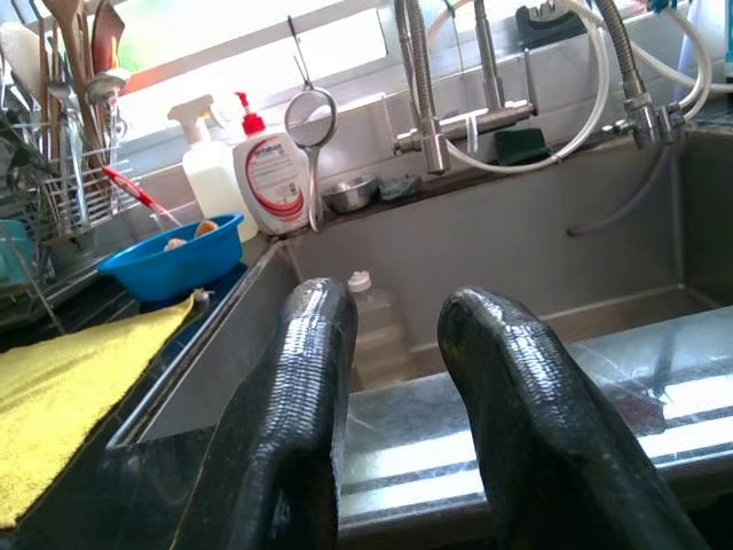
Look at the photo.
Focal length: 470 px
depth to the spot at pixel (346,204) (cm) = 61.4
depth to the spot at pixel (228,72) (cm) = 64.2
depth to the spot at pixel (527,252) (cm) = 61.9
